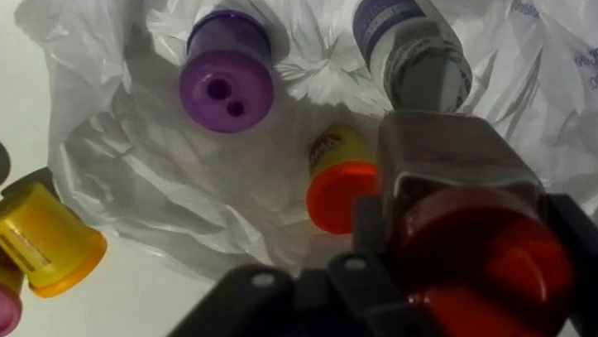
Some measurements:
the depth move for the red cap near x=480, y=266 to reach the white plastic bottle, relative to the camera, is farther
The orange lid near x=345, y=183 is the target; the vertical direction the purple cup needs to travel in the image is down.
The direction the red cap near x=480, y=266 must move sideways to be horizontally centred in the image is left.
